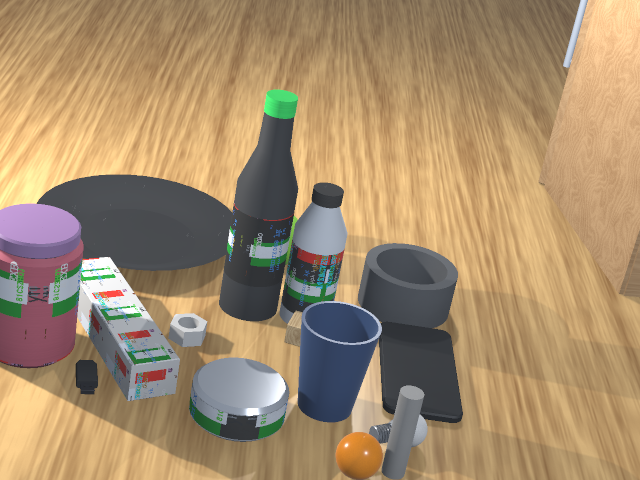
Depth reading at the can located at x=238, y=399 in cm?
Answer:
I'd estimate 105.0 cm.
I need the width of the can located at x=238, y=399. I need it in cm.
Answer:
About 8.2 cm, judging by the image.
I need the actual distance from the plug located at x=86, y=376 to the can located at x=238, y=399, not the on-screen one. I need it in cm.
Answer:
Just about 14.3 cm.
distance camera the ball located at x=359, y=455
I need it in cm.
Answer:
Approximately 101.4 cm.
